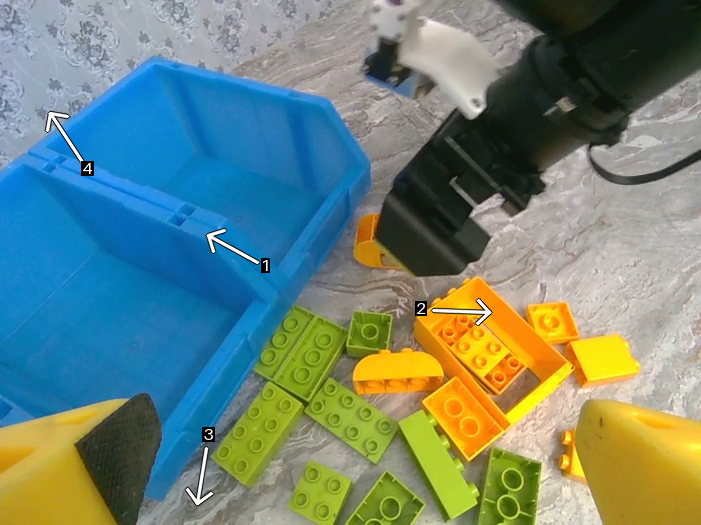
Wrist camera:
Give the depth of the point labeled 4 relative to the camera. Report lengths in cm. 47.8 centimeters
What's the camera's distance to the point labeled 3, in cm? 29.2 centimeters
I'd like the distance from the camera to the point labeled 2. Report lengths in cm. 34.4 centimeters
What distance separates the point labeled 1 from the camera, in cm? 28.1 centimeters
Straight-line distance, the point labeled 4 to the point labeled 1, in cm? 35.0 centimeters
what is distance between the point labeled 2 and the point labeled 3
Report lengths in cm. 25.5 centimeters
